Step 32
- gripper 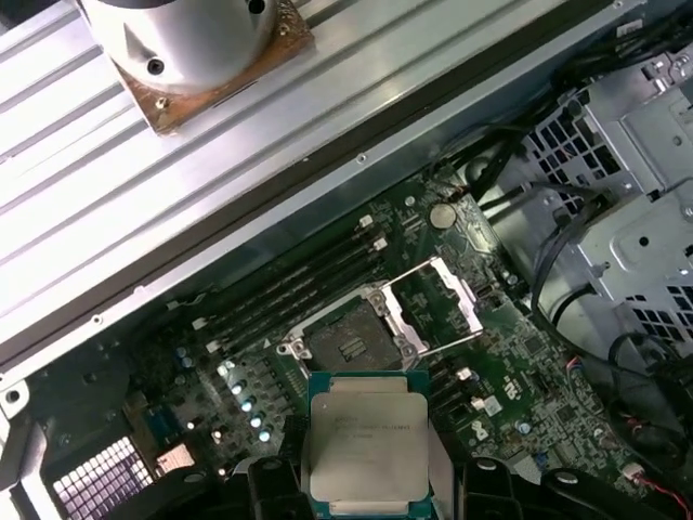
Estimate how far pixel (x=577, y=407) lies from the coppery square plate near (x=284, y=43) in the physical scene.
37.7 cm
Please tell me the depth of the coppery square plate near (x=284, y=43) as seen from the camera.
35.9 cm
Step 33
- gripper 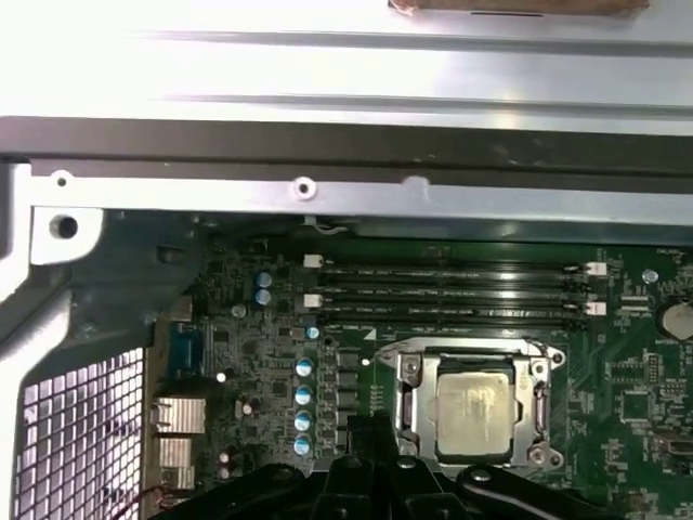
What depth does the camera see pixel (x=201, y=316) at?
23.1 cm
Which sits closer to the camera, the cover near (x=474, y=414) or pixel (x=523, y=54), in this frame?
The cover near (x=474, y=414)
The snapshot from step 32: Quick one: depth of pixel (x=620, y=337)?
32.2 cm
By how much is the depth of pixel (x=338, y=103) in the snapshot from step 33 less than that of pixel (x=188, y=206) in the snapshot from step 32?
10.1 cm
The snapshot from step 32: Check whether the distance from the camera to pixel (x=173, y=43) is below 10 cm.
No
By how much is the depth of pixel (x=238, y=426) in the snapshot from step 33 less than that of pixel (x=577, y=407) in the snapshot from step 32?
9.8 cm
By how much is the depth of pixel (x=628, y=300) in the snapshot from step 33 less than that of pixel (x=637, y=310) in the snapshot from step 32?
9.7 cm
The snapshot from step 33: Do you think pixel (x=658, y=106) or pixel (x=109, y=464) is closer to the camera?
Pixel (x=109, y=464)
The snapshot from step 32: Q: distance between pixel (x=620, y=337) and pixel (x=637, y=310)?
3.0 cm
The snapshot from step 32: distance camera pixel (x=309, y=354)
33.1 cm
